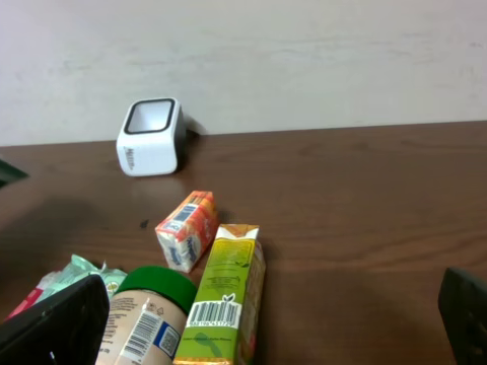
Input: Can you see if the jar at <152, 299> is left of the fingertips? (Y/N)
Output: Y
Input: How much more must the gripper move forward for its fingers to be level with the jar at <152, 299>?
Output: 3.8 in
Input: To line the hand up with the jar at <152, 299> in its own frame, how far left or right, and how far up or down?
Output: left: 3.1 in; down: 3.7 in
